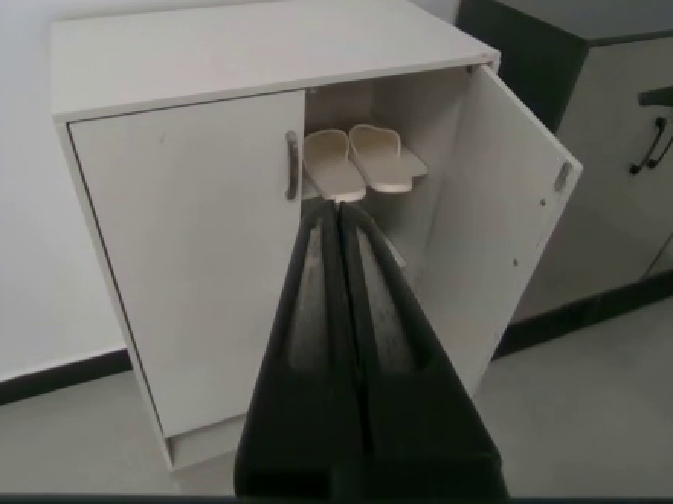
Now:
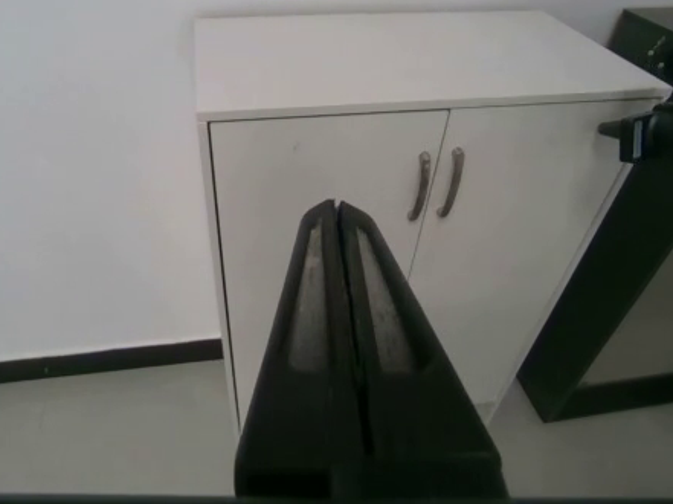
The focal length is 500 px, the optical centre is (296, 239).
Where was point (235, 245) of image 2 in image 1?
[119, 244]
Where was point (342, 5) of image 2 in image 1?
out of view
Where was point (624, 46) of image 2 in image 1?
[466, 19]
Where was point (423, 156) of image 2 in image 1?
[289, 136]
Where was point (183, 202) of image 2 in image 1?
[72, 212]
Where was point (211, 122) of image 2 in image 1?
[70, 123]
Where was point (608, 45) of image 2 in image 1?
[452, 19]
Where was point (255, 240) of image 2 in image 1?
[139, 237]
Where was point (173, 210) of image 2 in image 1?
[62, 221]
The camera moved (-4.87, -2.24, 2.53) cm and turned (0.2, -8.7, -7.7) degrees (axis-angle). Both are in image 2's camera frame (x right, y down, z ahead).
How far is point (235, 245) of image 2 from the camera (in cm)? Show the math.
Same point in image 1: (119, 244)
Lens distortion: small
Corrected for the turn = (119, 244) rotated by (-0.2, 8.7, 7.7) degrees = (201, 228)
Parallax in x = 201 - 235 = -34 px
Pixels from centre = 201 - 296 = -95 px
Depth = (focal length * move right - pixels from centre * move ahead) / parallax = (500 * (-4.87) - (-95) * 2.53) / (-34) = (-2435 - (-240.35)) / (-34) = -2194.65 / (-34) = 64.5 cm
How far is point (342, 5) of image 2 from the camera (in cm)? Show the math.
Same point in image 1: out of view, so can't triangulate
Estimated depth ≈ 78.4 cm
